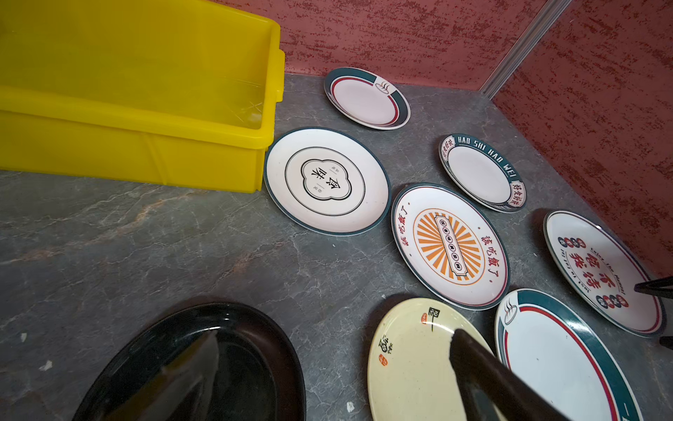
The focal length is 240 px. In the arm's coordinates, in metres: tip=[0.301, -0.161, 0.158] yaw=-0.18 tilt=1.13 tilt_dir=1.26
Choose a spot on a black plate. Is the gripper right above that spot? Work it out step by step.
Black plate: pixel (258, 391)
Going straight down, the gripper lands at: (287, 374)
Offset right in the picture ≈ -0.021 m
Offset up in the picture ≈ -0.011 m
Picture right, in the arm's axes = (cos(yaw), sin(yaw)) = (cos(-0.18), sin(-0.18)) = (0.984, -0.179)
Picture up, in the arm's axes = (-sin(yaw), cos(yaw)) = (0.179, 0.984)
Move = offset right × picture right + offset up × picture up = -0.021 × (0.984, -0.179) + (-0.011) × (0.179, 0.984) = (-0.023, -0.007) m
Goal = tip + move = (0.301, -0.161) + (-0.023, -0.007) = (0.278, -0.168) m
Length of the move = √((-0.023)² + (-0.007)²) = 0.024 m
Lined up (within 0.02 m)? 0.024 ≥ 0.02, so no
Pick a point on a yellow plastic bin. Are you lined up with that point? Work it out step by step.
Yellow plastic bin: pixel (141, 88)
Going straight down, the gripper lands at: (287, 374)
Offset right in the picture ≈ -0.235 m
Offset up in the picture ≈ 0.308 m
Picture right, in the arm's axes = (cos(yaw), sin(yaw)) = (cos(-0.18), sin(-0.18)) = (0.984, -0.179)
Picture up, in the arm's axes = (-sin(yaw), cos(yaw)) = (0.179, 0.984)
Move = offset right × picture right + offset up × picture up = -0.235 × (0.984, -0.179) + 0.308 × (0.179, 0.984) = (-0.176, 0.345) m
Goal = tip + move = (0.301, -0.161) + (-0.176, 0.345) = (0.125, 0.184) m
Length of the move = √((-0.176)² + 0.345²) = 0.387 m
Lined up (within 0.02 m)? 0.387 ≥ 0.02, so no
